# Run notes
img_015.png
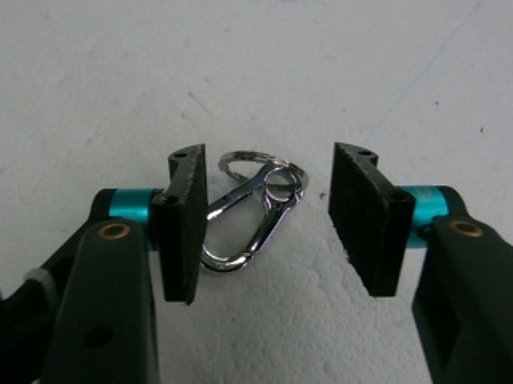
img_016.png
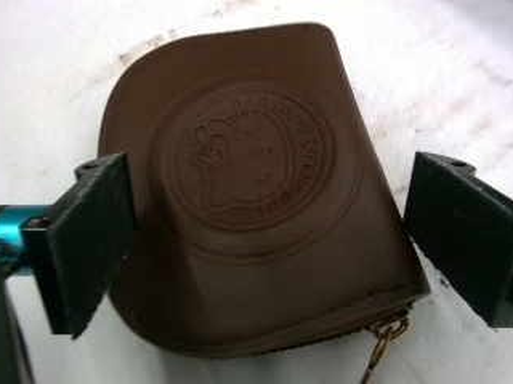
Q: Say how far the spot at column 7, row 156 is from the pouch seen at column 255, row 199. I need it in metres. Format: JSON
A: {"result_m": 0.119}
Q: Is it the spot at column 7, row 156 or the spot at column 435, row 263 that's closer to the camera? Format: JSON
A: {"result": "spot at column 435, row 263"}
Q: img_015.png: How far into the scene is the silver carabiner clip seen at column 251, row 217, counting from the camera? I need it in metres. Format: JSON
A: {"result_m": 0.123}
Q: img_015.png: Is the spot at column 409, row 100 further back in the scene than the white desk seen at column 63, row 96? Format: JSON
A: {"result": true}
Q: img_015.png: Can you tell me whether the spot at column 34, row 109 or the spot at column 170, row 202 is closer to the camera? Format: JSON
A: {"result": "spot at column 170, row 202"}
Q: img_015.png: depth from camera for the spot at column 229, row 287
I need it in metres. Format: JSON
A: {"result_m": 0.111}
